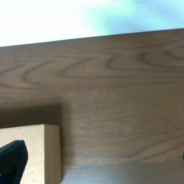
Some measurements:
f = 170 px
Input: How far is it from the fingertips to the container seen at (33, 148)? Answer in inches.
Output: 10.8 inches
